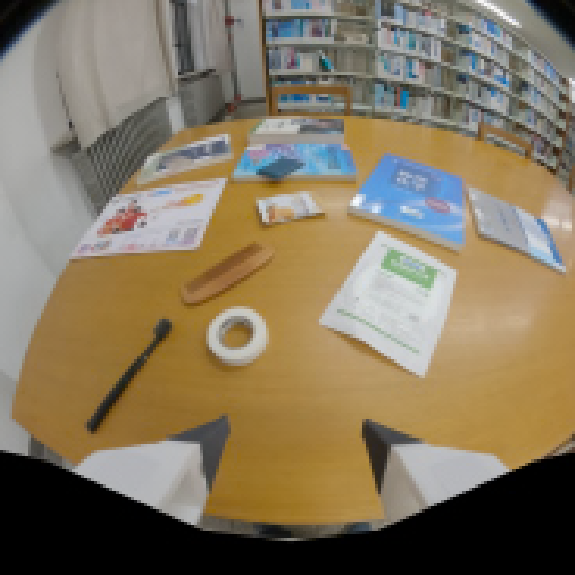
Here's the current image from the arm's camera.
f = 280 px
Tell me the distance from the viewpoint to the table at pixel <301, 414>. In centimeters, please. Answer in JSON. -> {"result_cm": 24.2}
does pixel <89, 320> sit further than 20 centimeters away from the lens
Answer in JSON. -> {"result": true}
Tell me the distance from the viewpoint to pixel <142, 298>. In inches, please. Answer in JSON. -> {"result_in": 13.7}
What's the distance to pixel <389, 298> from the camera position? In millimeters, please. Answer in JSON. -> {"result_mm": 320}
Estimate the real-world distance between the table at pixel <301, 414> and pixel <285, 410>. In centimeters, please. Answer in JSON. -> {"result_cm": 1.6}
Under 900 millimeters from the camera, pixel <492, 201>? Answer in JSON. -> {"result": true}
